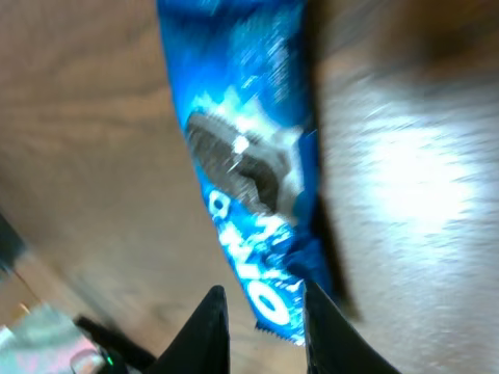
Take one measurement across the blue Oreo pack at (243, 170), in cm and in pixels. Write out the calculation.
Real size ≈ 5.0 cm
Edge pixels: (198, 175), (316, 163)
Size in the image = √((316 − 198)² + (175 − 163)²) = 119 px
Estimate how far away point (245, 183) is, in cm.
13.4
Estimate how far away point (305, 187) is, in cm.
13.4
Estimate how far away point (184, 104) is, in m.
0.126
